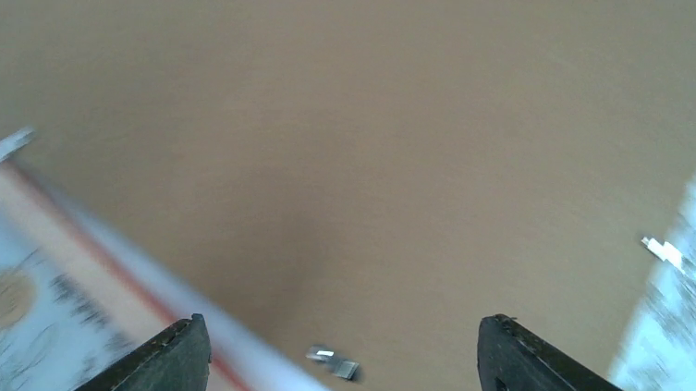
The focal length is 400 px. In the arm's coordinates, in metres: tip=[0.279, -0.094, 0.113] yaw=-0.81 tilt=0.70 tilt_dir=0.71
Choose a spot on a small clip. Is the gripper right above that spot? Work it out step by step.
Small clip: pixel (14, 142)
Spot straight below the gripper: (336, 321)
Offset right in the picture ≈ -0.163 m
Offset up in the picture ≈ 0.088 m
Picture right, in the arm's axes = (cos(yaw), sin(yaw)) = (cos(-0.81), sin(-0.81)) = (0.689, -0.724)
Picture up, in the arm's axes = (-sin(yaw), cos(yaw)) = (0.724, 0.689)
Move = offset right × picture right + offset up × picture up = -0.163 × (0.689, -0.724) + 0.088 × (0.724, 0.689) = (-0.049, 0.179) m
Goal = tip + move = (0.279, -0.094) + (-0.049, 0.179) = (0.230, 0.085) m
Distance to move = √((-0.049)² + 0.179²) = 0.186 m
Lined up (within 0.02 m)? 0.186 ≥ 0.02, so no
